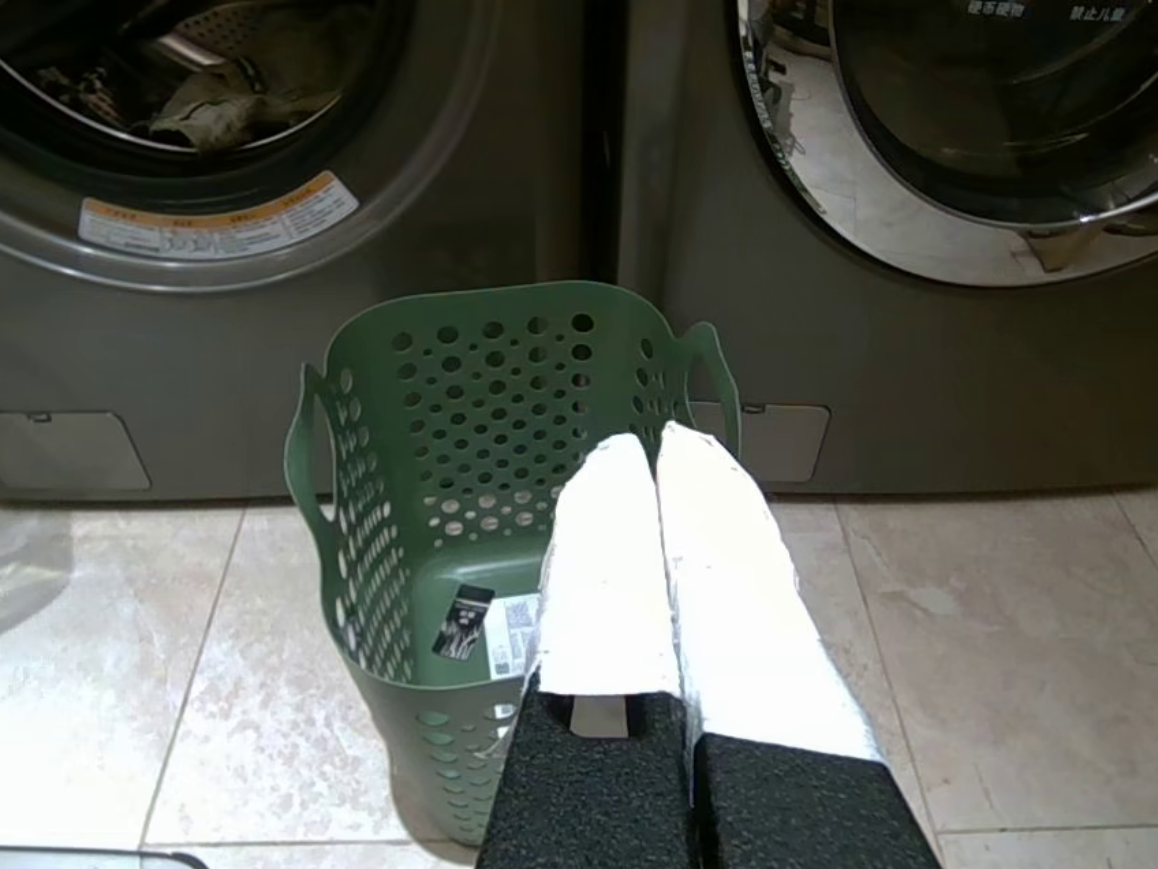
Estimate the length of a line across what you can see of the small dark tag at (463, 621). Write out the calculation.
True size ~ 8.0 cm
Endpoints: (449, 657), (478, 588)
Apparent size = sqrt((478 - 449)**2 + (657 - 588)**2) = 75 px
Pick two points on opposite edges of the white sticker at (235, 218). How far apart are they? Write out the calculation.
True size ~ 23.4 cm
Endpoints: (80, 237), (357, 205)
Apparent size = sqrt((357 - 80)**2 + (237 - 205)**2) = 279 px
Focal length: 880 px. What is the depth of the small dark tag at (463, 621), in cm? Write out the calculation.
Depth = focal length * true size / apparent size = 880 * 8.0 / 75 = 93.9 cm
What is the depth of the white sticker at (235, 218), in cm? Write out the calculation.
Depth = focal length * true size / apparent size = 880 * 23.4 / 279 = 73.8 cm
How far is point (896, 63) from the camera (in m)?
0.651
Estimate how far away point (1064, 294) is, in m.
0.800
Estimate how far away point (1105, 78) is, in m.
0.665
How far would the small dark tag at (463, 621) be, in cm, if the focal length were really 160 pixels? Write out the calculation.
Depth = focal length * true size / apparent size = 160 * 8.0 / 75 = 17.1 cm
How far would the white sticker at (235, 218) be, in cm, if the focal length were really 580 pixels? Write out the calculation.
Depth = focal length * true size / apparent size = 580 * 23.4 / 279 = 48.6 cm
